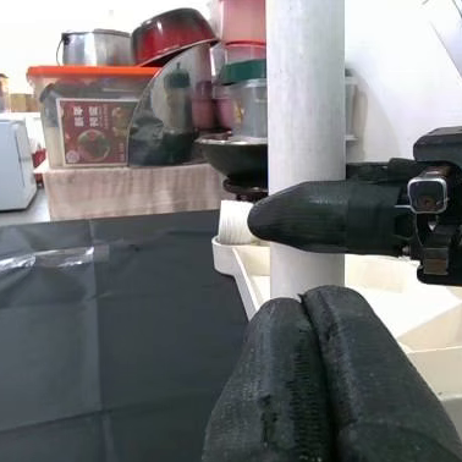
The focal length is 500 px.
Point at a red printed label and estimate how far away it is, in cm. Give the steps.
Position in the image: (94, 124)
Endpoints: (61, 132), (127, 132)
Span in the image = 127 - 61 = 66 px
Real span ≈ 15.5 cm
Depth = focal length · real span / span in the image = 500 · 15.5 / 66 = 117.4 cm
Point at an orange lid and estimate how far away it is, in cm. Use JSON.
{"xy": [67, 69], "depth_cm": 117.6}
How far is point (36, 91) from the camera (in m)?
1.186
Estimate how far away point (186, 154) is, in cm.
136.8
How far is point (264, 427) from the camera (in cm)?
6.2
